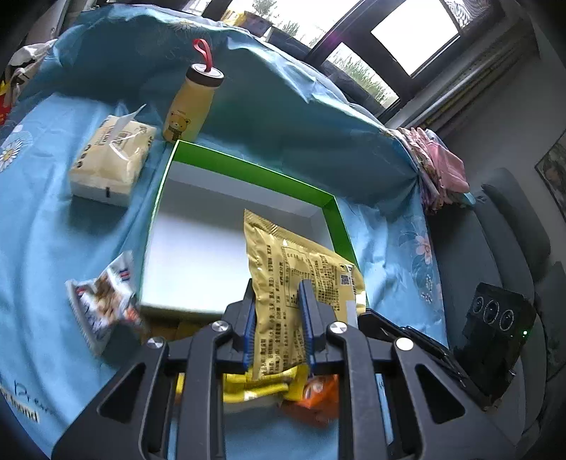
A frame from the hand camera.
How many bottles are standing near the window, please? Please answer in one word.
One
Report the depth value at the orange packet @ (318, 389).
199 millimetres or so.
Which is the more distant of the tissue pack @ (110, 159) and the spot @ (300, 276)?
I think the tissue pack.
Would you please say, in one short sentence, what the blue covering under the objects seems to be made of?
It seems to be made of fabric.
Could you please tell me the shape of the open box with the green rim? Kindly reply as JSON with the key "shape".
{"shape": "rectangular"}
